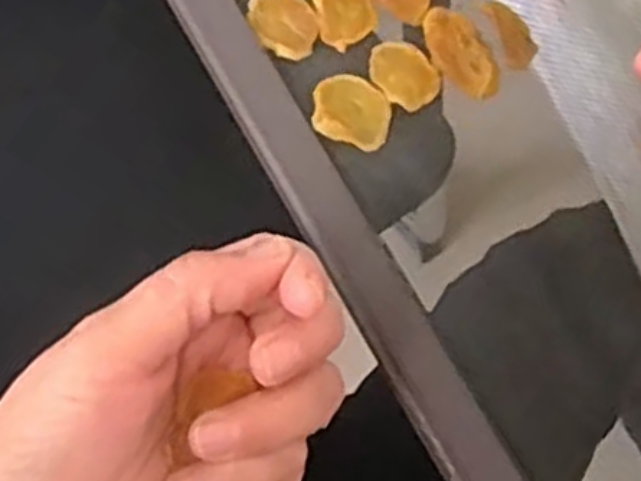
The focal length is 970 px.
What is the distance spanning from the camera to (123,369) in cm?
26.1

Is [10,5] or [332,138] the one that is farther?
[10,5]

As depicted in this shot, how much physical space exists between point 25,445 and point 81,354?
27mm

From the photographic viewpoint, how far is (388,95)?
0.36m

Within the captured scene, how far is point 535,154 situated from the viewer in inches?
43.94

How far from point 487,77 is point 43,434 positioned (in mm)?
199

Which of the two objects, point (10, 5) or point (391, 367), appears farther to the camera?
point (10, 5)

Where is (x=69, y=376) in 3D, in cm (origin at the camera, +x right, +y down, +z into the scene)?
(-6.5, 3.5, 26.1)

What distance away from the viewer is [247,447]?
0.28 metres

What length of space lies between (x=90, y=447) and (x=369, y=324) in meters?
0.12

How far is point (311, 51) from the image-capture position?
36.8cm

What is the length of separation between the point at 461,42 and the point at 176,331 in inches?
6.54

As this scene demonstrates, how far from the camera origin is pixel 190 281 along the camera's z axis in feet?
0.87

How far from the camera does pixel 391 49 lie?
36.4cm

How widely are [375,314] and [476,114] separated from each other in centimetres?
81.4

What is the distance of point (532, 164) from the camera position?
1.11 meters

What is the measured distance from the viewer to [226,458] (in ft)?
0.90

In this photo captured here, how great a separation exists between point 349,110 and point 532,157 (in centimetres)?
79.1

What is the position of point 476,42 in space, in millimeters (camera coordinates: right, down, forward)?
(59, -75, 359)

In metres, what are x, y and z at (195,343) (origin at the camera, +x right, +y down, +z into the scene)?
(-0.037, 0.030, 0.293)

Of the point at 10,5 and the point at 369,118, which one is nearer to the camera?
the point at 369,118
